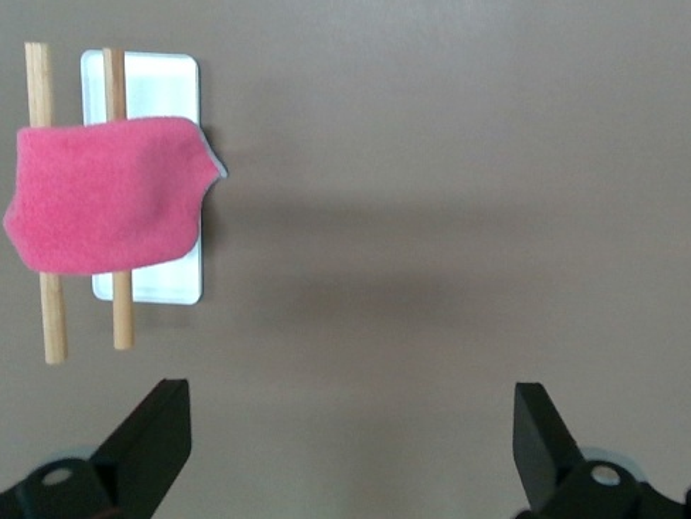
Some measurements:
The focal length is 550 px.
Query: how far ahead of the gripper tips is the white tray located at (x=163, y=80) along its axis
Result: 35.3 centimeters.
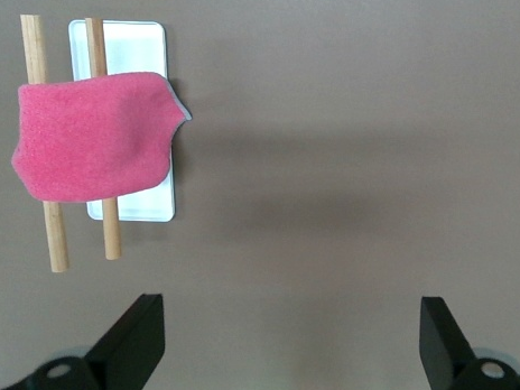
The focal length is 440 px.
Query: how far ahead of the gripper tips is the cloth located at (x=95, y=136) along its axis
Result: 23.6 centimeters.
